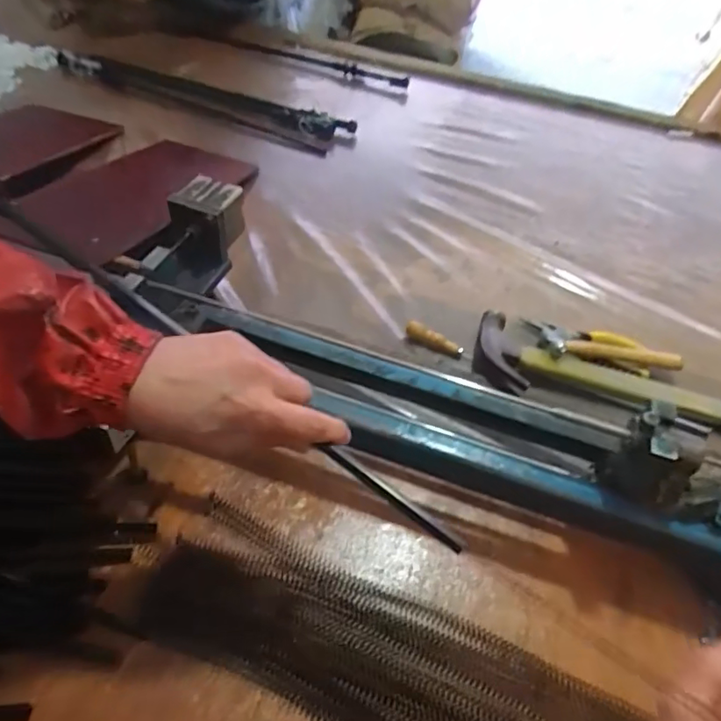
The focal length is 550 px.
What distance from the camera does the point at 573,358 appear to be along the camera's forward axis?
63.4 centimetres

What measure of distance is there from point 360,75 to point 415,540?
1.022 meters

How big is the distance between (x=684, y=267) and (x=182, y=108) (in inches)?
35.57

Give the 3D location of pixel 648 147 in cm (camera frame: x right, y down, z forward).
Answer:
(54.6, -40.3, 103.8)

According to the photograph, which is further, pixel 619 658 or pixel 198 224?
pixel 198 224

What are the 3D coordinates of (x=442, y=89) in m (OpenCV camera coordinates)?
(0.177, -0.583, 1.180)

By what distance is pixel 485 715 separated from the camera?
419 millimetres

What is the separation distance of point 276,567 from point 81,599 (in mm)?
157

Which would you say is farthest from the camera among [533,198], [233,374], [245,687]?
[533,198]

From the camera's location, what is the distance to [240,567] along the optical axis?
47.5 centimetres

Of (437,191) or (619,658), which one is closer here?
(619,658)

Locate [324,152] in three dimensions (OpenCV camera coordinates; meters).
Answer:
(-0.066, -0.376, 0.988)

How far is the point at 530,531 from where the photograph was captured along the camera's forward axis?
0.525 meters

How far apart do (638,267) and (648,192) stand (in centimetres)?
23.0

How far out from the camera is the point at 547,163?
947mm

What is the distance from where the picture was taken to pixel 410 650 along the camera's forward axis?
1.454ft

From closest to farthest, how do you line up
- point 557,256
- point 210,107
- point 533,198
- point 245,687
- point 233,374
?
1. point 233,374
2. point 245,687
3. point 557,256
4. point 533,198
5. point 210,107

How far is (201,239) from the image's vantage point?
559mm

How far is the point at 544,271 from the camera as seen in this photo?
77.5 cm

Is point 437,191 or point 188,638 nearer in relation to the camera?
point 188,638

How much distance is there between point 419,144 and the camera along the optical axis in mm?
1036

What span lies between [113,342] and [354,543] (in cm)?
28.9

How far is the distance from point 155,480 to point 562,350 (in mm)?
459
